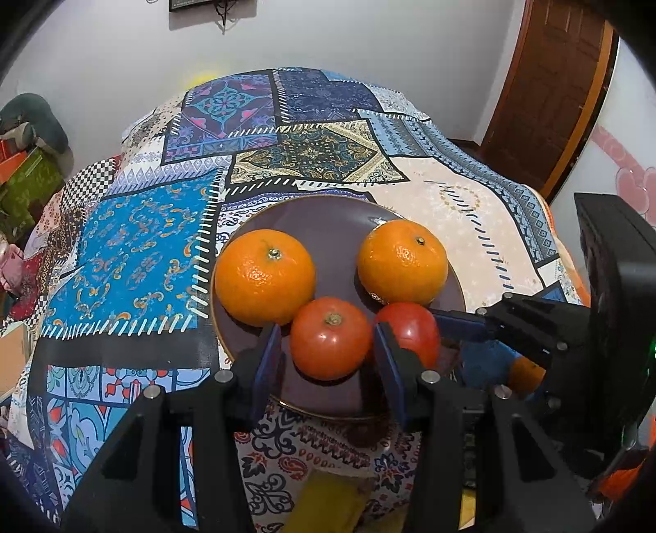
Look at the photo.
Please tell me whether the spot at column 357, row 393 or the spot at column 340, row 289 is farther from the camera. The spot at column 340, row 289, I'd say.
I'd like to know the distance between the spot at column 364, row 186 and the spot at column 509, row 142. Measure in cm. No need to be exact. Around 202 cm.
Hey, which is nearer the camera, the spot at column 364, row 186 or the spot at column 365, row 143? The spot at column 364, row 186 is closer.
In this picture, how far from the camera is the spot at column 321, row 61? Measure in cm. No need to be exact. The camera is 102 cm from the spot at column 321, row 61.
If I'm looking through this camera, how far away is the spot at column 509, row 142? Measure in cm. No need to be exact. Roughly 145 cm from the viewpoint.
